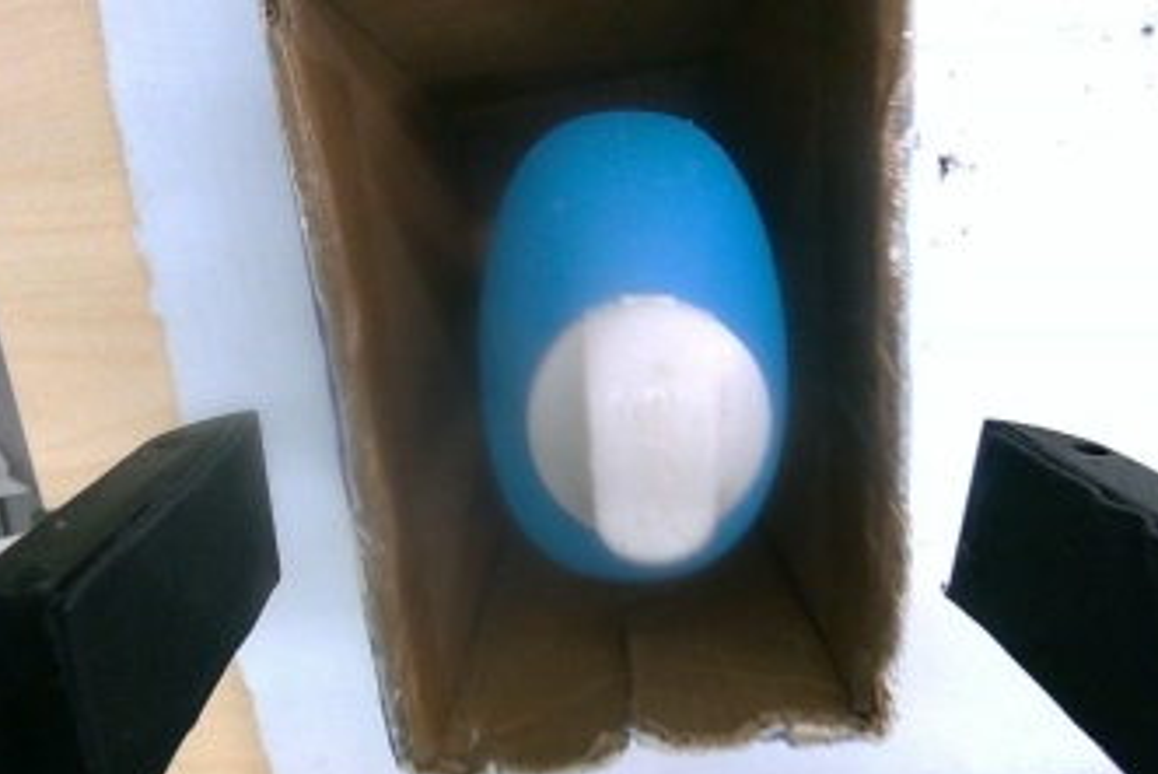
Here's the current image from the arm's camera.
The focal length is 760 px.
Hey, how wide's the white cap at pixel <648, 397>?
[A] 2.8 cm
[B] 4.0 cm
B
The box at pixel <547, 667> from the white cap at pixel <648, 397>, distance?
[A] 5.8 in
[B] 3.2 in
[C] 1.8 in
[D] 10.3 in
B
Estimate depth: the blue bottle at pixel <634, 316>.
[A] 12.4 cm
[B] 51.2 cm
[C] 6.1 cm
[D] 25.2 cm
A
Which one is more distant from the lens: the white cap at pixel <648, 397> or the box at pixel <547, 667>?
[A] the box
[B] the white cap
A
